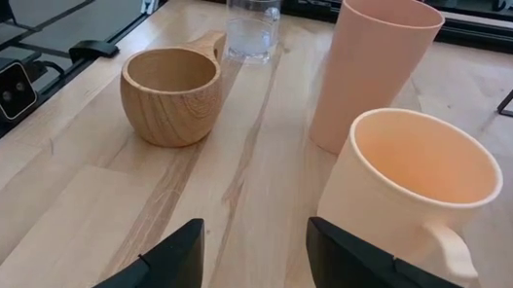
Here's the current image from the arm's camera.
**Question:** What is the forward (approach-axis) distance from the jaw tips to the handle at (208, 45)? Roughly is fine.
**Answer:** 253 mm

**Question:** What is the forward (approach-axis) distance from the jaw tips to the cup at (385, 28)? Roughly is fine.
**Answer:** 148 mm

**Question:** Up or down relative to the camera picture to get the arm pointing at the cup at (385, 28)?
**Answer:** Up

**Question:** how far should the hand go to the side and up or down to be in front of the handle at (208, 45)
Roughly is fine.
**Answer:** 27 mm left / 69 mm up

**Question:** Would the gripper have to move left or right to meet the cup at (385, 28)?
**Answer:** Right

